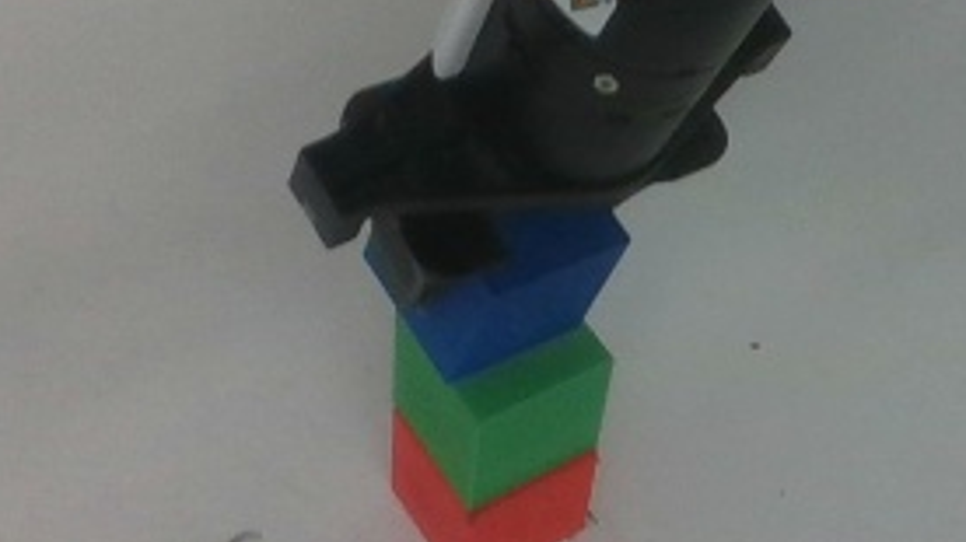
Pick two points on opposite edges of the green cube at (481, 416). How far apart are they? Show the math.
Real size ~ 6.2 cm
Opposite edges: (405, 415), (601, 419)
Size in the image = sqrt((601 - 405)**2 + (419 - 415)**2) = 196 px
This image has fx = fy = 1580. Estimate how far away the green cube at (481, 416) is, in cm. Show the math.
Depth = focal length * real size / size in the image = 1580 * 6.2 / 196 = 50.0 cm
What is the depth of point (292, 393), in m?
0.58
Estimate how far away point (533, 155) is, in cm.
38.2
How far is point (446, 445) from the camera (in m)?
0.50
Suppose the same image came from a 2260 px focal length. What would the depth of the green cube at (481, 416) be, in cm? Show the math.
Depth = focal length * real size / size in the image = 2260 * 6.2 / 196 = 71.5 cm
